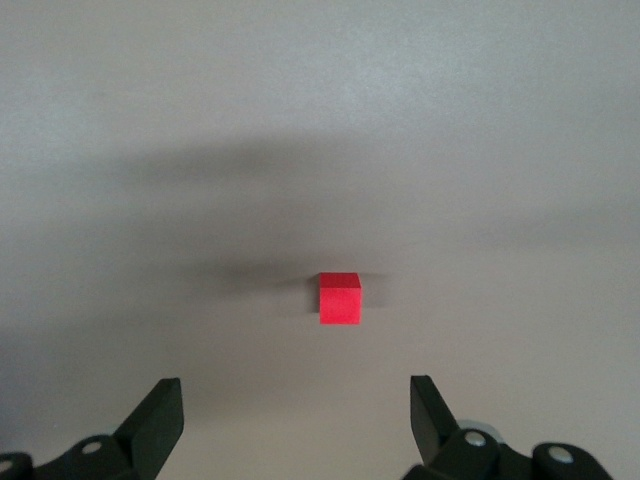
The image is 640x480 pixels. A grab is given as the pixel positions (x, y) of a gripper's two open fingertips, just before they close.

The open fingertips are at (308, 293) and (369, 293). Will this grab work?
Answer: Yes

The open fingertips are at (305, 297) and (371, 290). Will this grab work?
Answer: Yes

